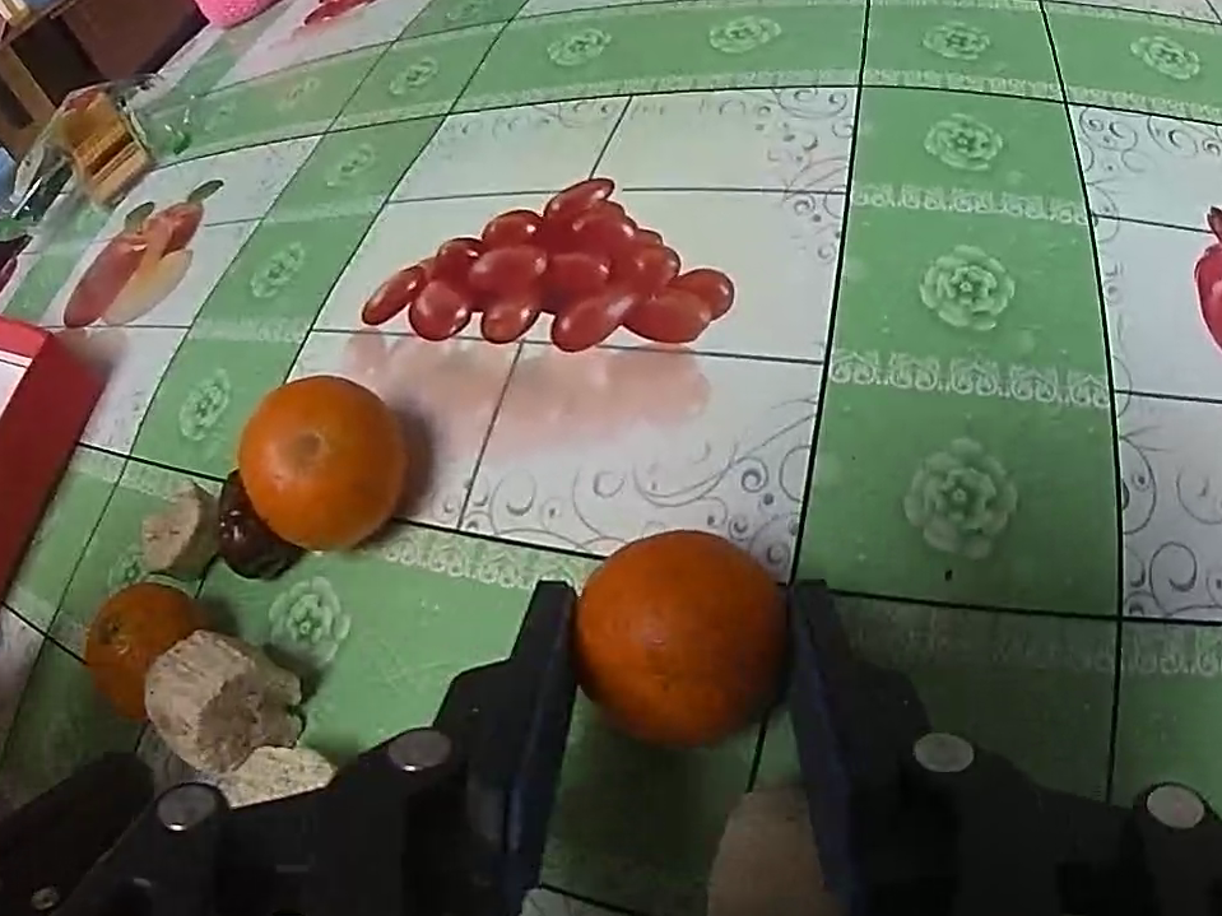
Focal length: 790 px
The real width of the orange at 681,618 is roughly 1.2 inches.
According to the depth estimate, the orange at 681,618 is 4.1 inches from the camera.
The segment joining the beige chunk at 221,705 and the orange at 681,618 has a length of 3.4 inches.
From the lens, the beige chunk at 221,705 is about 4.6 inches away.
